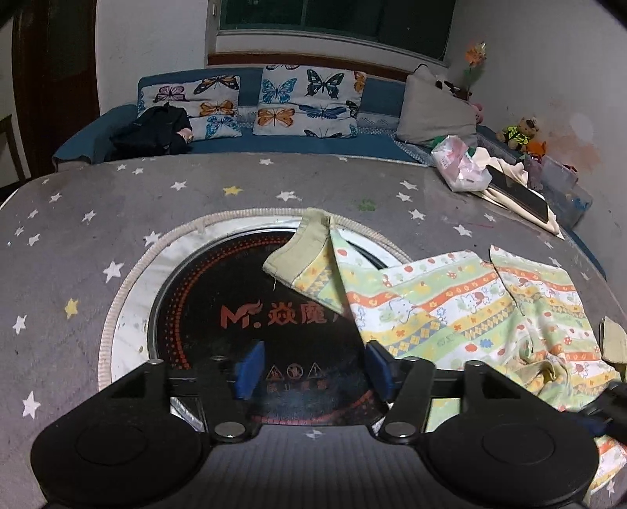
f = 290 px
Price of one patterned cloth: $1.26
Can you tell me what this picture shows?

A black gripper reaches over a table with a grey star-patterned cover, a round black cooktop and a colourful patterned cloth, with a blue sofa behind it.

What's the range from the camera to the blue sofa at pixel 384,98 in millimetres? Answer in a sentence.

The blue sofa at pixel 384,98 appears at a camera distance of 1578 mm.

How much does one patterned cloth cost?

$1.26

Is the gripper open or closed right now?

The gripper is open, with its two fingers apart.

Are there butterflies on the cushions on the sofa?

Yes, the white cushions have butterflies printed on them.

How far apart, point to point, are the grey star-print table at pixel 78,235 and the teddy bear at pixel 521,131 in millimetres? Answer in a sentence.

The distance of the grey star-print table at pixel 78,235 from the teddy bear at pixel 521,131 is about 2222 mm.

